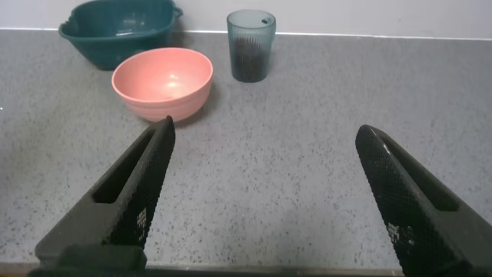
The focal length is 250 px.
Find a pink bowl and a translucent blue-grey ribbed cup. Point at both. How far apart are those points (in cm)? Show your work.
Pink bowl: at (161, 80), depth ≈ 43.8 cm
Translucent blue-grey ribbed cup: at (258, 35), depth ≈ 40.9 cm
Difference in the image plane ≈ 18.2 cm
Depth difference = 43.8 − 40.9 = 2.9 cm
Straight-line distance = √(difference in the image plane² + depth difference²) = √(18.2² + 2.9²) = 18.4 cm
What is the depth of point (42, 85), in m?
0.466
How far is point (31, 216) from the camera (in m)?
0.286
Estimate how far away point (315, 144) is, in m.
0.372
